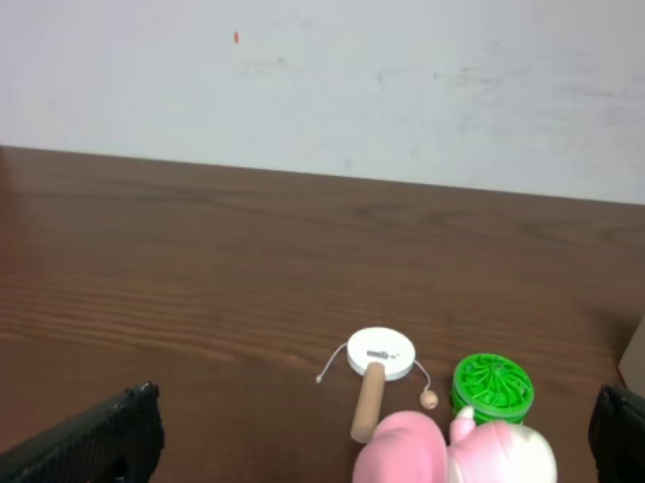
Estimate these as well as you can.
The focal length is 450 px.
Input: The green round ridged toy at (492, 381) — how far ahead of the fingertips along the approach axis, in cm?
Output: about 15.4 cm
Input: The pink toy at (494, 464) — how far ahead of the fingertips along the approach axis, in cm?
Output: about 8.3 cm
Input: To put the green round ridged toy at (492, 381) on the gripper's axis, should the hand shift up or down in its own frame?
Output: down
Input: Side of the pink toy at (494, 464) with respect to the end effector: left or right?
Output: right
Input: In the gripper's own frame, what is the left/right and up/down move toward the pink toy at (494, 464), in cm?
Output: right 6.3 cm; down 12.2 cm
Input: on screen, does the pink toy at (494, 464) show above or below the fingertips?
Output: below
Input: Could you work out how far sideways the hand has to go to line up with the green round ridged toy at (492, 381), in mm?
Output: right 80 mm
